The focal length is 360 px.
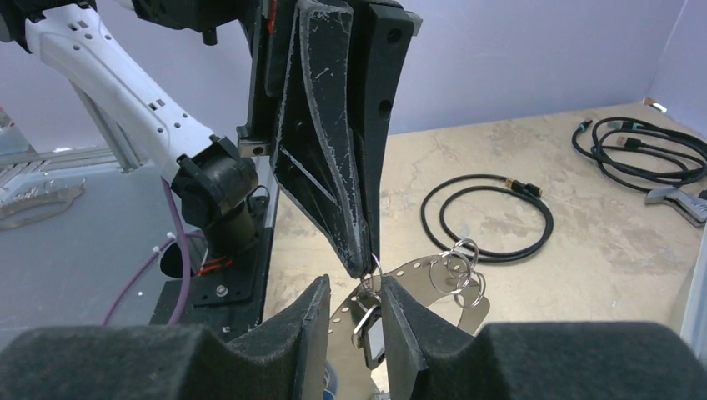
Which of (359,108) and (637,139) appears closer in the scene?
(359,108)

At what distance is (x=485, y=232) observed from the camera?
47.4 centimetres

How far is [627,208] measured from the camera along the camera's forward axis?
1.581 ft

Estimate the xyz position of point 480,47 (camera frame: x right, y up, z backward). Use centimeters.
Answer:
(21.4, 28.1, -64.0)

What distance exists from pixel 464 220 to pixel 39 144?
992 mm

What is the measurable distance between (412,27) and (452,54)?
538 mm

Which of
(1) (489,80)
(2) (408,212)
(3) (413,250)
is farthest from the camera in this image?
(1) (489,80)

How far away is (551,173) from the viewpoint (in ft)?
1.829

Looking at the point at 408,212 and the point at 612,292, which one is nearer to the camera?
the point at 612,292

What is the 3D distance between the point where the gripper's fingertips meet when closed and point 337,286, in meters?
0.295

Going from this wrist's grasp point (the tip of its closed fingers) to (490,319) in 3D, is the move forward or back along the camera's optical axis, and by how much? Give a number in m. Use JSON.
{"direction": "forward", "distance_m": 0.229}

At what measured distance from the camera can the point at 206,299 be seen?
42.2 centimetres

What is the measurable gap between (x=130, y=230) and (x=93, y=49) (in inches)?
10.94

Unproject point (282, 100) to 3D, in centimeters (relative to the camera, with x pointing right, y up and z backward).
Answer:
(-3.8, 5.1, -17.6)

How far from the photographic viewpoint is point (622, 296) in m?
0.381

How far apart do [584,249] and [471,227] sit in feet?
0.440

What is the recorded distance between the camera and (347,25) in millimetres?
147

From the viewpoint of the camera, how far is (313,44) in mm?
147

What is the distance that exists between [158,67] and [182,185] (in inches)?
13.21

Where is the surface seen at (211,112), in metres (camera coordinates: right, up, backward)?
(-0.276, 0.172, -0.668)

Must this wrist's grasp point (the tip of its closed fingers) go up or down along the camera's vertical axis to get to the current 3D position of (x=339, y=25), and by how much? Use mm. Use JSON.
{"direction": "up", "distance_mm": 99}

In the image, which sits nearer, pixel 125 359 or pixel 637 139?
pixel 125 359

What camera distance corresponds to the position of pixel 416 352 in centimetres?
6.4

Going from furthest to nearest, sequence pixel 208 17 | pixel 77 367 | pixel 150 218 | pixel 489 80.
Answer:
pixel 489 80
pixel 150 218
pixel 208 17
pixel 77 367

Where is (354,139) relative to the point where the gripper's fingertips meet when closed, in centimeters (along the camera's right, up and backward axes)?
(-0.1, 5.7, -2.3)

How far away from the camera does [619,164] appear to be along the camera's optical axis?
0.522 meters

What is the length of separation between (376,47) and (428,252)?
0.338 m
